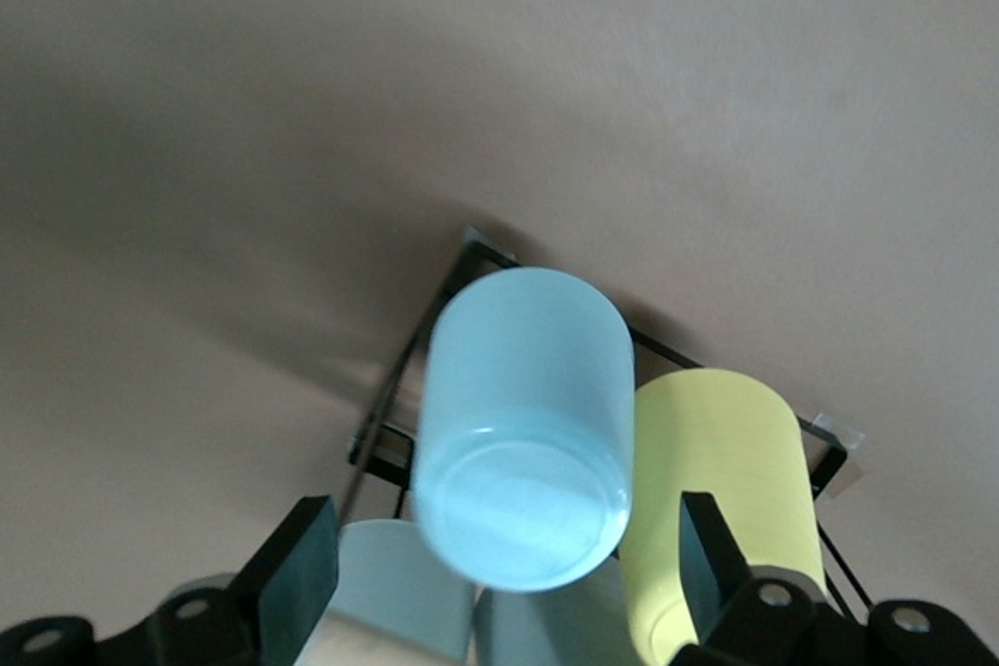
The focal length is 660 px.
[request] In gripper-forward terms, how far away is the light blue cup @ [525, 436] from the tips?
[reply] About 5 mm
